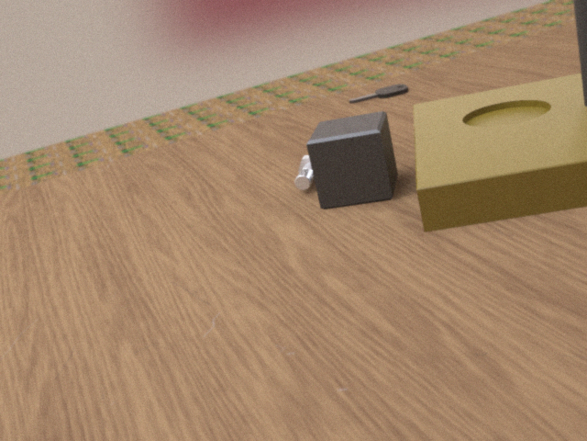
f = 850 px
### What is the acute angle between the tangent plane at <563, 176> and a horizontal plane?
90 deg

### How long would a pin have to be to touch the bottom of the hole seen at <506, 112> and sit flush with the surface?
0.3cm

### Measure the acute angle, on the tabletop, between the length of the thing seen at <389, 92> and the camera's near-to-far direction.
87 deg

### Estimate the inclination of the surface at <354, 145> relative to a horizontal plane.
90 deg

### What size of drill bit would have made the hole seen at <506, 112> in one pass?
4.2cm

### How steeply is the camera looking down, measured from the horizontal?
20 deg

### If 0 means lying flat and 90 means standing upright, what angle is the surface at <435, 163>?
0 deg

